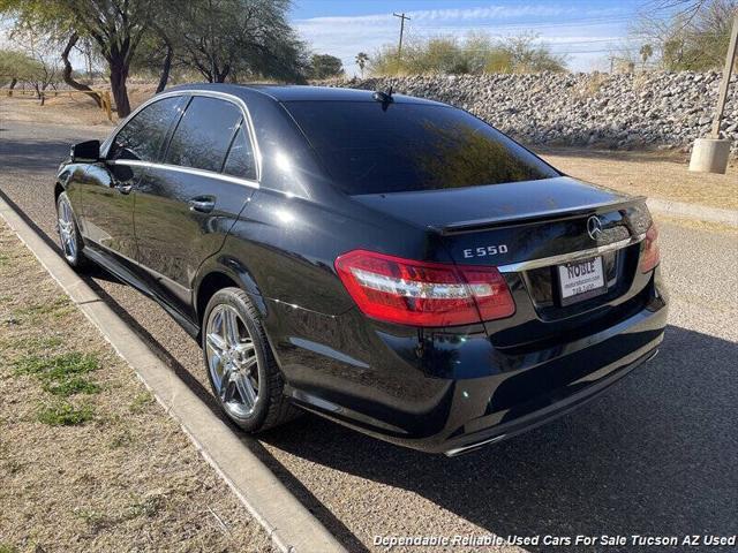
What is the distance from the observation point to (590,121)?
23.1m

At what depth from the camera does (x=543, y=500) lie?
2658mm

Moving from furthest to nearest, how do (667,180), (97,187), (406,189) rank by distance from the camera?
(667,180) → (97,187) → (406,189)

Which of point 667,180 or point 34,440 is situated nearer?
point 34,440

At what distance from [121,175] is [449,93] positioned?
2779 cm

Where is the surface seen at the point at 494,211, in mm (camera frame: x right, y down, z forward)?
(504, -262, 2500)

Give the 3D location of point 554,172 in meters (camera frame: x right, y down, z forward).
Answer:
(1.06, -0.60, 3.57)

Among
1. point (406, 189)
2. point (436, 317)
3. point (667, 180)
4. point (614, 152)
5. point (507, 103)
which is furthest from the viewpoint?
point (507, 103)

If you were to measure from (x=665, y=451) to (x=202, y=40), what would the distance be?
115ft

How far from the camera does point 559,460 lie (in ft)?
9.66

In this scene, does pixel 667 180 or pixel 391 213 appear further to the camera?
pixel 667 180

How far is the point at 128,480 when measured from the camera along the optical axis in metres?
2.62

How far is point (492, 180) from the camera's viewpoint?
122 inches

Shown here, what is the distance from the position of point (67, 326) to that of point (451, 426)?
9.89 ft

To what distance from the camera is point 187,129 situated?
12.4 ft

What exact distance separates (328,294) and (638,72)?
88.0 ft

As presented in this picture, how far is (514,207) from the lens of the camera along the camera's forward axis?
256cm

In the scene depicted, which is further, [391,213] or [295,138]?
[295,138]

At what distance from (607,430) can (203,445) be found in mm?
2013

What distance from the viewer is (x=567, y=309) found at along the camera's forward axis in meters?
2.52

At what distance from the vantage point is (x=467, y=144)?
3.44 metres

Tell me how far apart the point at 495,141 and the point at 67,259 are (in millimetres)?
4073

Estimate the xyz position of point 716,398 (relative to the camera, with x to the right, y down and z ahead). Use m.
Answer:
(1.97, 0.69, 3.53)
